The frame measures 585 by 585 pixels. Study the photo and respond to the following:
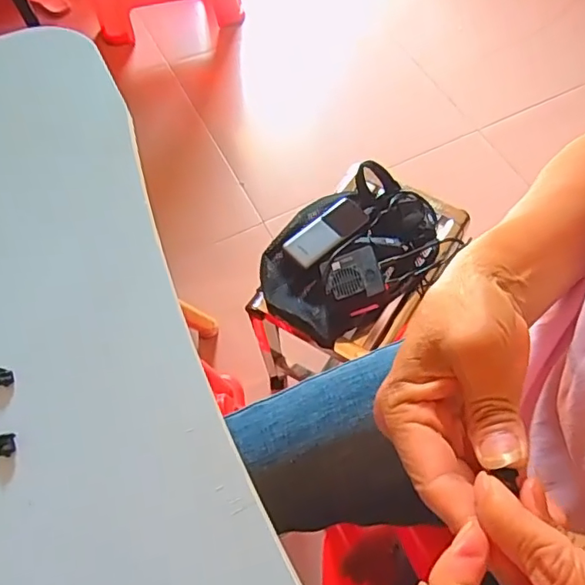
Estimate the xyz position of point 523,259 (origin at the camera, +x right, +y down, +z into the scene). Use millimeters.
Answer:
(129, -18, 282)

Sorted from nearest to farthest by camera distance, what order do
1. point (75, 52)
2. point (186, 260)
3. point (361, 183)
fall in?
point (75, 52) < point (361, 183) < point (186, 260)

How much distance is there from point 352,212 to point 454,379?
21.92 inches

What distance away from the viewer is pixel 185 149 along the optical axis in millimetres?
1245

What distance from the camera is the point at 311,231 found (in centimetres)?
75.1

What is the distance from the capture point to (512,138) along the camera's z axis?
1.260 meters

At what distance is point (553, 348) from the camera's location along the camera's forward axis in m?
0.334

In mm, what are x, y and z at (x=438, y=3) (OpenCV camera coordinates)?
(446, -863, 1553)

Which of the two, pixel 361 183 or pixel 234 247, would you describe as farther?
pixel 234 247

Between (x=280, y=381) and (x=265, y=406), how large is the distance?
0.597 meters

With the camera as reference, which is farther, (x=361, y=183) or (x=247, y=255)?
(x=247, y=255)

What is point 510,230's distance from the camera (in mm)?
290

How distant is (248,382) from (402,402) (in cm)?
82.1

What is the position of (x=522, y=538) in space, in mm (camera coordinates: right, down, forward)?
(77, 81, 169)

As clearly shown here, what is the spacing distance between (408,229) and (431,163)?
23.40 inches

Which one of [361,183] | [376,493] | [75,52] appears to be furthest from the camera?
[361,183]

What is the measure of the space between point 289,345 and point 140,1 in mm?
983

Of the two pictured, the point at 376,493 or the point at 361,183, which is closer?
the point at 376,493

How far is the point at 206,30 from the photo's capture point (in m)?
1.426

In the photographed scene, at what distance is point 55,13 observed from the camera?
1505 mm

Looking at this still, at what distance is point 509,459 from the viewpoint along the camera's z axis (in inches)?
7.64

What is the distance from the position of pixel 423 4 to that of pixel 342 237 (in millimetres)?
1155

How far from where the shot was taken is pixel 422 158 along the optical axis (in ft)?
4.037
